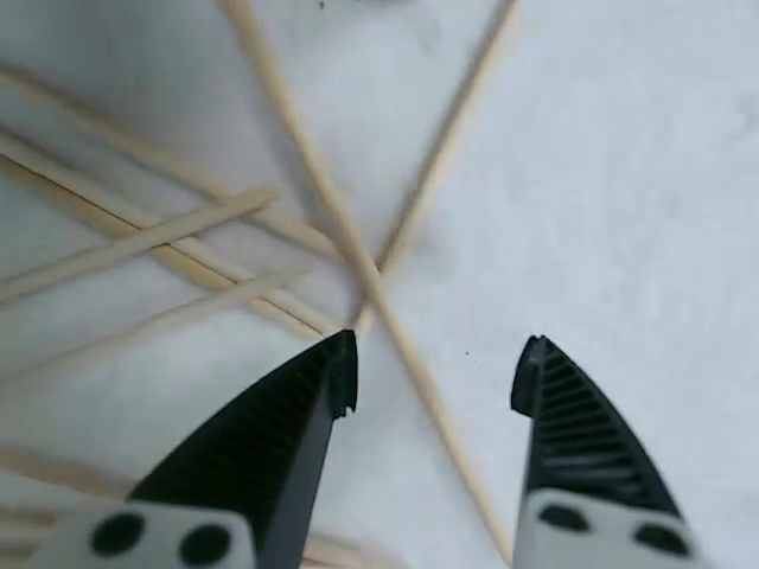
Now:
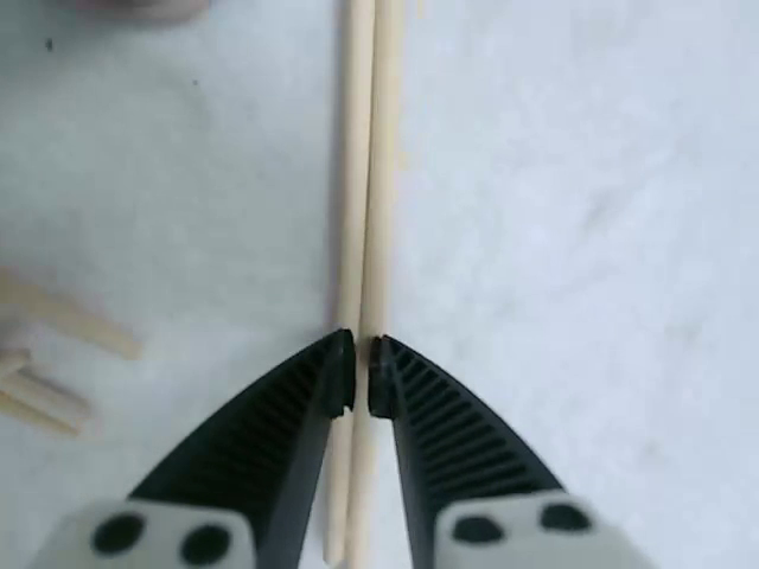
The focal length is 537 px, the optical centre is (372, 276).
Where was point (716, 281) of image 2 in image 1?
out of view
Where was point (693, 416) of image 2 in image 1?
out of view
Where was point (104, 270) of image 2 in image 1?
[362, 189]
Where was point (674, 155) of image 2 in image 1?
out of view
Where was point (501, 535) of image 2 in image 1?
on the gripper
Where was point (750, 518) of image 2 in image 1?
out of view
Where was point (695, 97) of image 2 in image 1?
out of view
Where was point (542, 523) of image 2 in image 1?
on the gripper
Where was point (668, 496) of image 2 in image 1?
out of view
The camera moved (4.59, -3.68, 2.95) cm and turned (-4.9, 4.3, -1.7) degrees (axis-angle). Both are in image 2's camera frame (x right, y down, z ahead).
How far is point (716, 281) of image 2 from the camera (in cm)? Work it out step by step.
Match in image 1: out of view, so can't triangulate
Depth by eye ≈ 12.6 cm
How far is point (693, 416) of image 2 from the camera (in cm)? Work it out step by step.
Match in image 1: out of view, so can't triangulate
Depth by eye ≈ 13.7 cm
